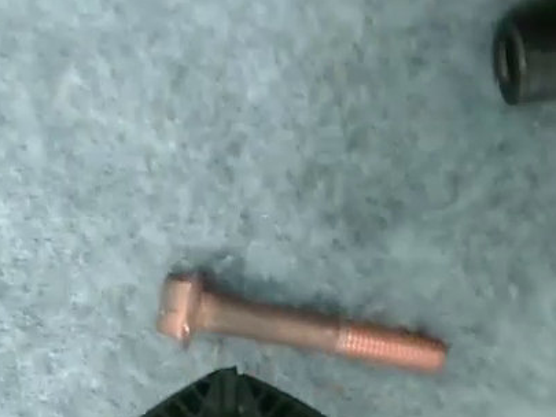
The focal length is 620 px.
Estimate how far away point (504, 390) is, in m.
0.174
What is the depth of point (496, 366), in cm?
17.0
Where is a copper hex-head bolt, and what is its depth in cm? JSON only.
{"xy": [192, 309], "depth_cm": 14.8}
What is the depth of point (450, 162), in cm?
14.2
